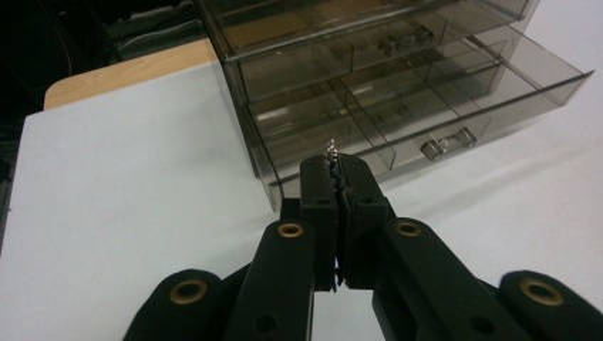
1. The small handle at <447, 142> or the point at <68, 19>, which one's closer?
the small handle at <447, 142>
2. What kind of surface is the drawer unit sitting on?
It's on a plain white surface, with some light wood showing at the far edge.
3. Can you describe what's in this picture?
A black gripper with a small shiny metallic item at its tips is held in front of a see-through, smoky plastic drawer unit on a white surface, with its lower drawer pulled open.
4. the point at <519, 130> or the point at <545, 226> nearer to camera
the point at <545, 226>
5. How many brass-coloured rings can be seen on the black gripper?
Four
6. is the point at <226, 232> behind the point at <272, 256> depth-wise
yes
